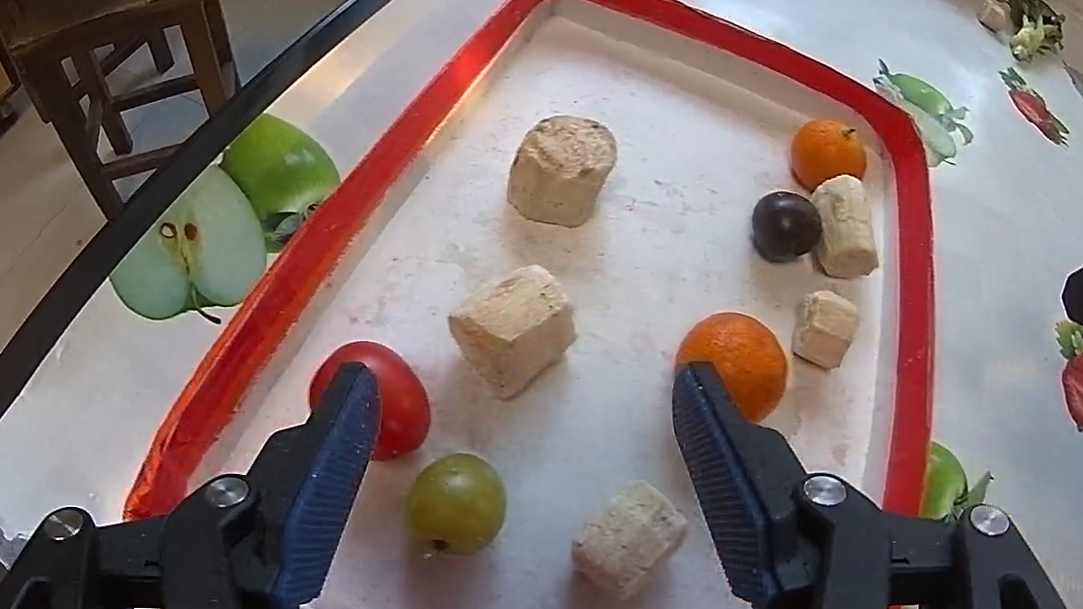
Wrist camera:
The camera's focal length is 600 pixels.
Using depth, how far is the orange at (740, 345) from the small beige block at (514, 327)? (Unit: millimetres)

About 66 mm apart.

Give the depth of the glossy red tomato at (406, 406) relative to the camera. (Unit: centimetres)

The glossy red tomato at (406, 406) sits about 15.2 cm away.

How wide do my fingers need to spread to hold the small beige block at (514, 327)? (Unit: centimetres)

Just about 3.4 cm.

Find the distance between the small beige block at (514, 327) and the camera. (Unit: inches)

I'd estimate 6.4 in.

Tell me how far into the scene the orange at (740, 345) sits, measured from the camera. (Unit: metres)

0.163 m from the camera.

